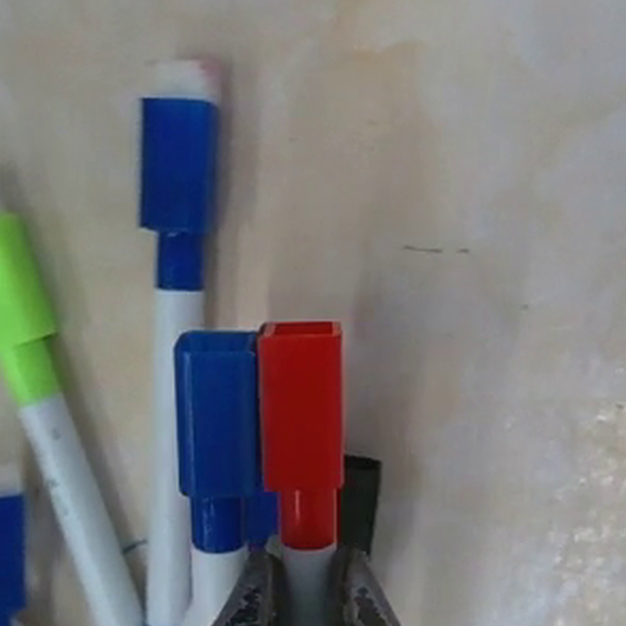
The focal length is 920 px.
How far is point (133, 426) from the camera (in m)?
0.183
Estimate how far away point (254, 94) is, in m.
0.169
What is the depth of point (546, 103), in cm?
16.6
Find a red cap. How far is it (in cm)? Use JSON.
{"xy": [299, 346], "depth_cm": 13.1}
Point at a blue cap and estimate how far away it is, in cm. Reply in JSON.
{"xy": [211, 356], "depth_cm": 13.2}
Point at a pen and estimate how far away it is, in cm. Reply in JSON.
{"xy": [179, 122], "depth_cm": 15.9}
